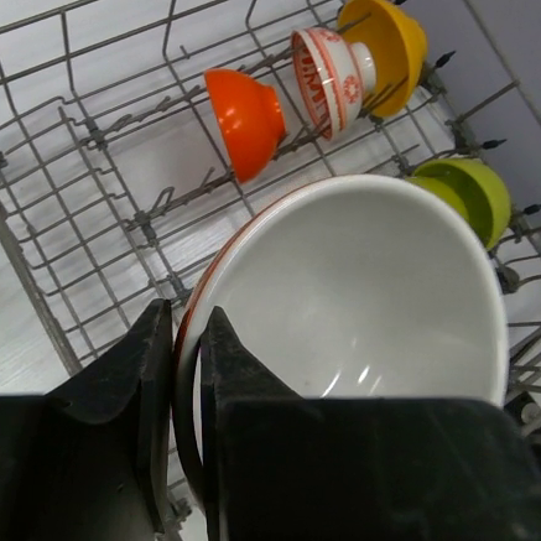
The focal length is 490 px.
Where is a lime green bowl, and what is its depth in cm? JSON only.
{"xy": [467, 192], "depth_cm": 46.9}
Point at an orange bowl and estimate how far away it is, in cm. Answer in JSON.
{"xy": [246, 118], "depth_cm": 42.2}
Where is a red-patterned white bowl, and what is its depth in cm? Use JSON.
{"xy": [324, 73], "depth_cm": 43.5}
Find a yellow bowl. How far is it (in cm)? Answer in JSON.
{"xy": [388, 43], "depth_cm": 46.5}
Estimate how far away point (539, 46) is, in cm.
52.7
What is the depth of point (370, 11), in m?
0.477
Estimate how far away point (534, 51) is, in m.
0.533
